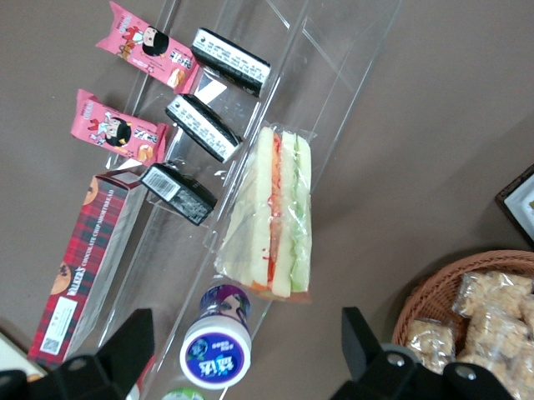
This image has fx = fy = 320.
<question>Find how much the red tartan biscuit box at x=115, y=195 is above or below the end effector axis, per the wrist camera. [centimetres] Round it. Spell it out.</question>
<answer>up three centimetres</answer>
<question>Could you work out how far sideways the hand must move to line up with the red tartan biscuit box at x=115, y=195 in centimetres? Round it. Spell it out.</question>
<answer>left sixteen centimetres</answer>
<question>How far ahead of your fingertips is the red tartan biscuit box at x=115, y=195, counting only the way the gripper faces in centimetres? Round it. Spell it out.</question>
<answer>nineteen centimetres</answer>
